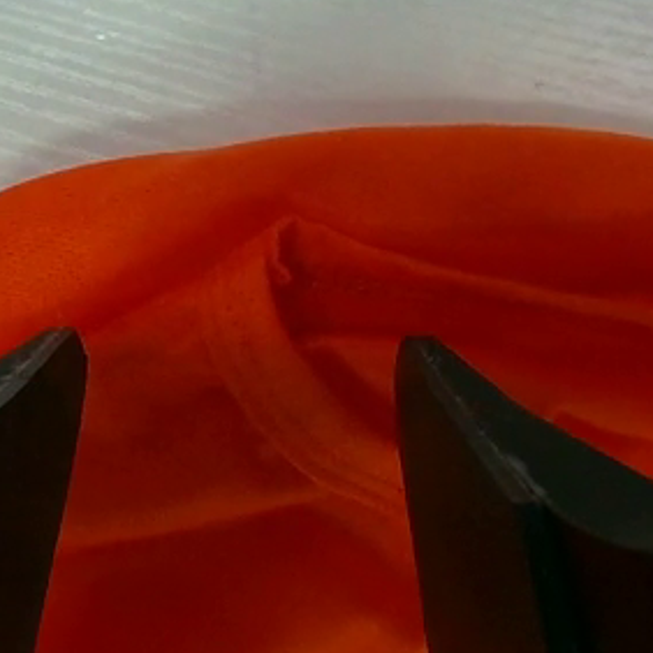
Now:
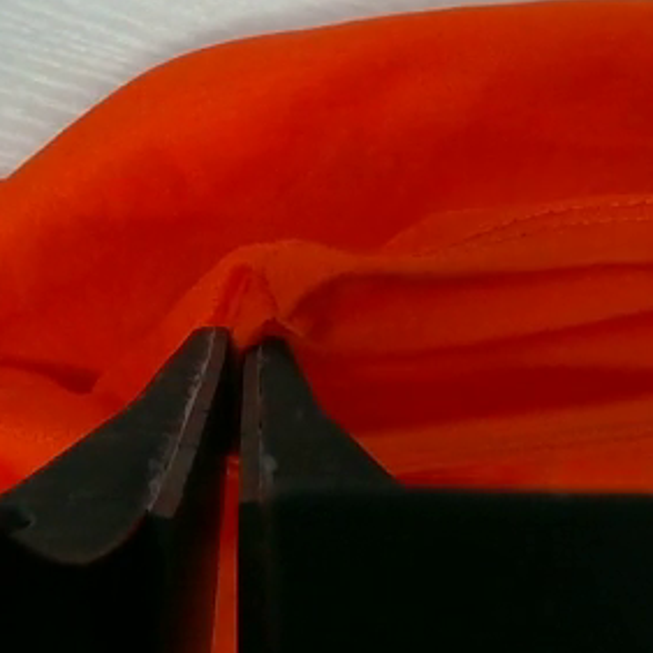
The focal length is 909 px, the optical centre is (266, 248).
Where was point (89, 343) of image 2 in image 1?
out of view
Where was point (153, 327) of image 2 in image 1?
out of view
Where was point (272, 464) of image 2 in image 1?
on the gripper
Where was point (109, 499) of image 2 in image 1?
on the gripper
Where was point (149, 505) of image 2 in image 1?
on the gripper
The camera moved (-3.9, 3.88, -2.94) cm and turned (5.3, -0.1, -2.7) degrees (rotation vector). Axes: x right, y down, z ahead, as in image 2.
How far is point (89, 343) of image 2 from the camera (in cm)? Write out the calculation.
Match in image 1: out of view, so can't triangulate
Depth: about 19.2 cm
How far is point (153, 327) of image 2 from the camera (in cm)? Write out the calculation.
Match in image 1: out of view, so can't triangulate
Depth: about 19.0 cm
